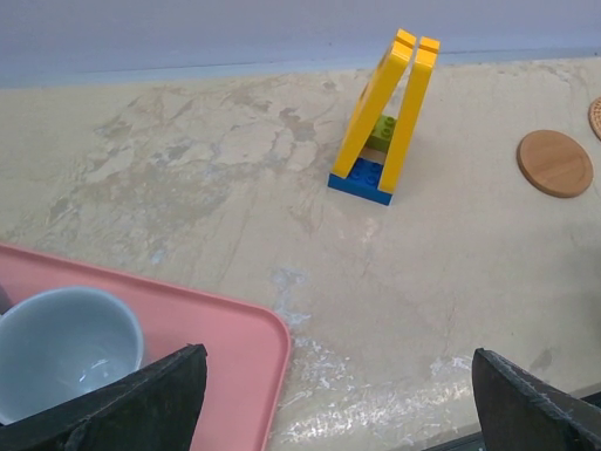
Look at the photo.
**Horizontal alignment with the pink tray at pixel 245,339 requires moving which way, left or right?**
left

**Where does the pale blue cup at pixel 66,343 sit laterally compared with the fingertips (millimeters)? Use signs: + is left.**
+188

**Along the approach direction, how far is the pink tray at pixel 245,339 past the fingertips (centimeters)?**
13.7

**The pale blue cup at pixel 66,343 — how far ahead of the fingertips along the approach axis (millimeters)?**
91

